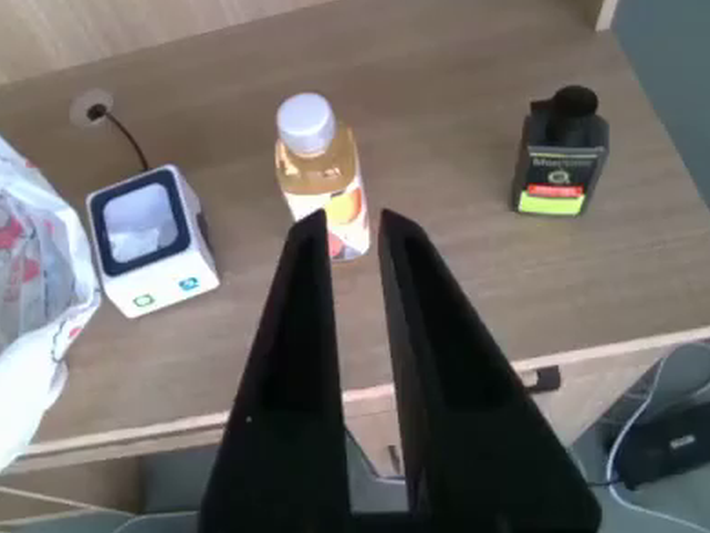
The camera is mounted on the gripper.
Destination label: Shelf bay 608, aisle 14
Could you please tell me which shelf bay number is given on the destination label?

The label gives shelf bay 608.

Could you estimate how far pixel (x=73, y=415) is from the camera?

~20.6 in

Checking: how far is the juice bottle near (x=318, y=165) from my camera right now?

~17.6 in

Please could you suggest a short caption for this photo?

Gripper poised over a wooden tabletop

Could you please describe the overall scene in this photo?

A black two-fingered gripper reaches over a wooden surface. Several items rest on it, including a white device with a dark-framed square opening or window, a bottle with a pale cap, a dark container with a bright yellow-green band, and a plastic bag at the left edge. Some cables and a dark object can be seen below the surface at the lower right.

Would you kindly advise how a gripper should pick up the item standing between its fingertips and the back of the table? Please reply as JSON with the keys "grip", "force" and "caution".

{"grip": "close the fingers around the sides of the body, below the cap", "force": "gentle but firm", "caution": "keep it upright and avoid squeezing hard, as it may be soft and contains liquid"}

